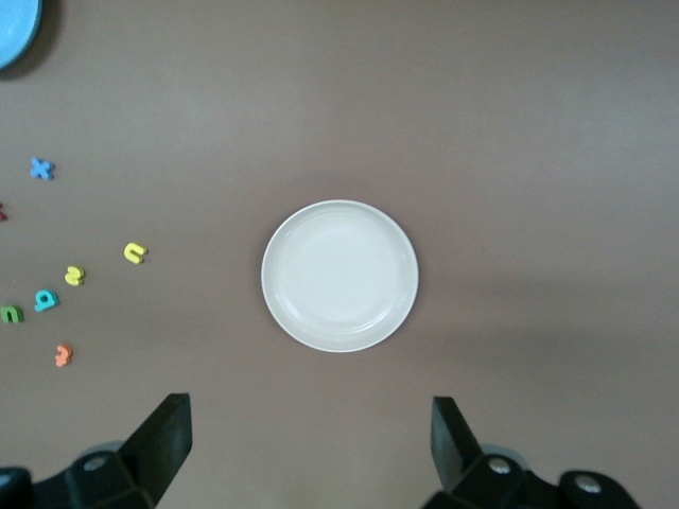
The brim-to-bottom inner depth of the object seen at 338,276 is 1.7 centimeters.
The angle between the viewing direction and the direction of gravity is 11°.
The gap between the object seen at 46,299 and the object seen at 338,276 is 29.5 centimeters.
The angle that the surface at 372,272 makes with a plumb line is 88°.
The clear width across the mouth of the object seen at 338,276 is 18.8 centimeters.
